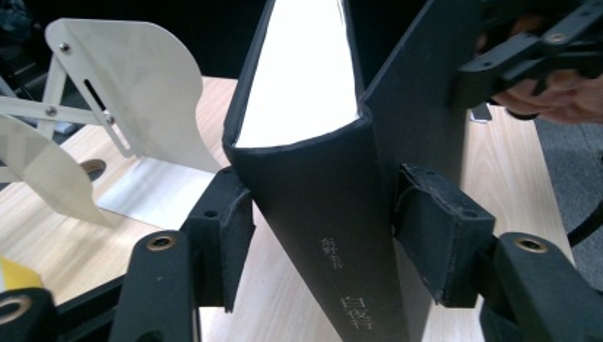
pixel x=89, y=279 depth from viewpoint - 28.0 cm
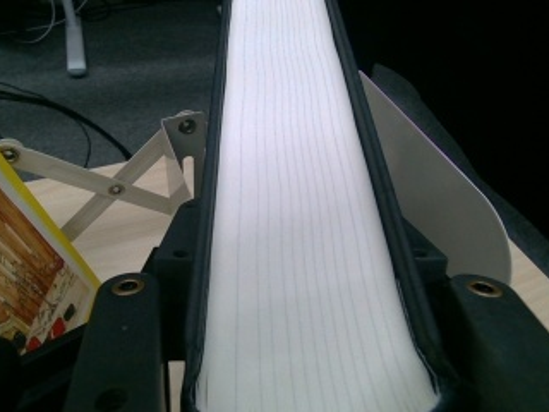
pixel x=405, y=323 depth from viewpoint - 7.2 cm
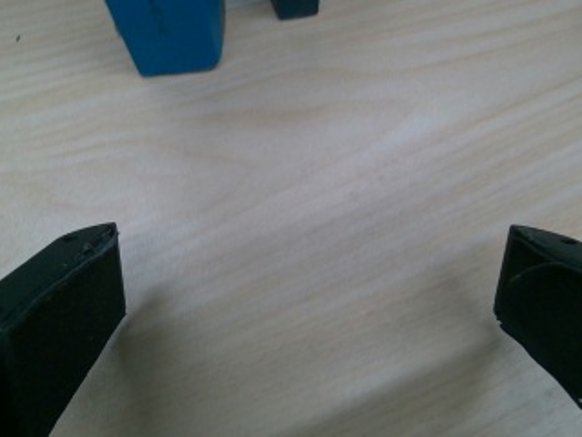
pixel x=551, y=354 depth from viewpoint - 7.1 cm
